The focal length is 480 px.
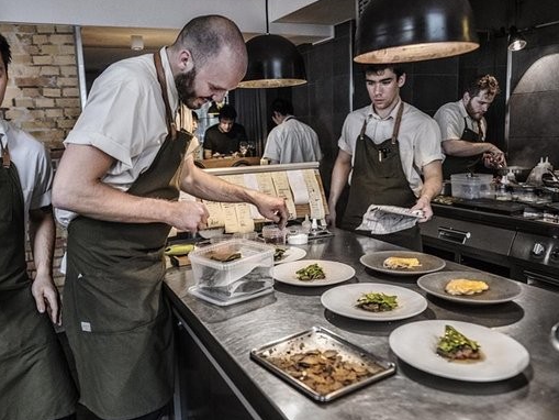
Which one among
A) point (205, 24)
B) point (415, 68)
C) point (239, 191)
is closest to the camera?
point (205, 24)

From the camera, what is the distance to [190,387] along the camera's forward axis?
6.19 feet

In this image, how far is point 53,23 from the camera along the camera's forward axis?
162 inches

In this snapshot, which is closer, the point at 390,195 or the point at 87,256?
the point at 87,256

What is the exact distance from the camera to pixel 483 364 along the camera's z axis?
109 cm

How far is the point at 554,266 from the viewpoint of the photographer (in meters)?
2.74

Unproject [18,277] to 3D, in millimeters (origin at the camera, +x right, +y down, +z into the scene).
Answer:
(-973, 251, 1761)

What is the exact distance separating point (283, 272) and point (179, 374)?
2.08 feet

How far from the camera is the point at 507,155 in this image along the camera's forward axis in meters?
4.52

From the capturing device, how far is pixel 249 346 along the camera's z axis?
1283 millimetres

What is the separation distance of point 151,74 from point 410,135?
175 cm

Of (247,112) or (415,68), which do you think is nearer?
(415,68)

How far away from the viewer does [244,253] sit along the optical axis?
5.61ft

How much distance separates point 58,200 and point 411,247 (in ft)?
6.49

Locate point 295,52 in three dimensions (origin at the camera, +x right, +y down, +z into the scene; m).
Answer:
(0.10, -0.94, 2.88)

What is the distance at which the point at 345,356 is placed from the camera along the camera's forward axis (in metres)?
1.19

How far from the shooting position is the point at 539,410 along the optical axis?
3.17 feet

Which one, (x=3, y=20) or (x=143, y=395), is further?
(x=3, y=20)

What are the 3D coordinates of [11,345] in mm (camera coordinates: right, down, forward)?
(-978, 495, 1727)

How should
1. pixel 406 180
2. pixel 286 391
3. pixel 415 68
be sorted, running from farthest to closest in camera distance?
pixel 415 68 > pixel 406 180 > pixel 286 391

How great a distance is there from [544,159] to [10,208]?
403cm

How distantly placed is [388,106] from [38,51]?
3.03 meters

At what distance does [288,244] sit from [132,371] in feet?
3.23
